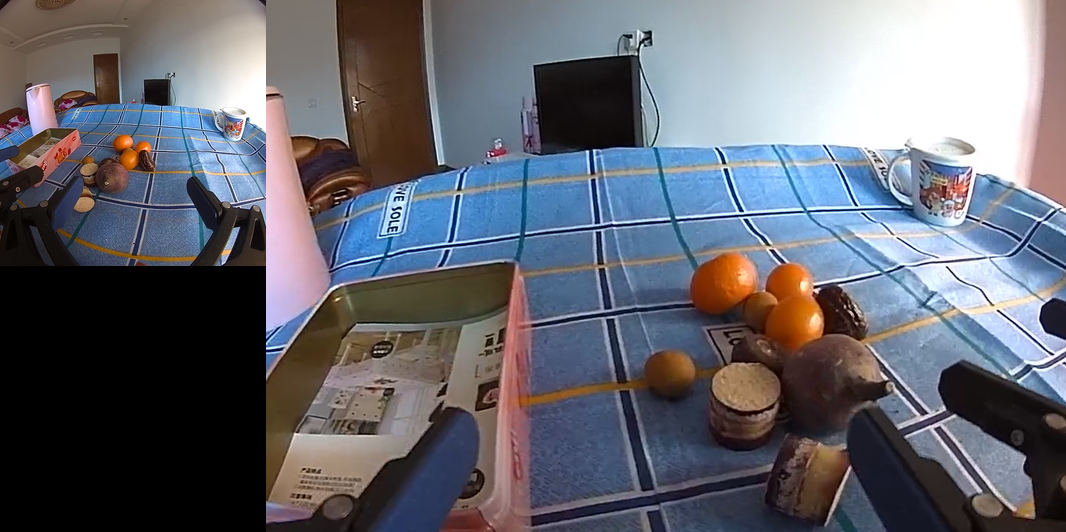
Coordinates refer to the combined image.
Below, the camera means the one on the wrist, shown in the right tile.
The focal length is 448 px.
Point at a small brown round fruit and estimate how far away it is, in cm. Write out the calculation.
Pixel: (671, 373)
Edges: (643, 375), (697, 375)
Apparent span = 697 - 643 = 54 px
True span ≈ 2.9 cm
Distance from the camera = focal length * true span / apparent span = 448 * 2.9 / 54 = 24.1 cm
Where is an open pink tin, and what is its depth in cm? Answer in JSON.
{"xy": [382, 391], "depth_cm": 23.3}
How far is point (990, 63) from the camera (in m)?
0.832
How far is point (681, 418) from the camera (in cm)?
22.2
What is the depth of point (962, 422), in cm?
19.8
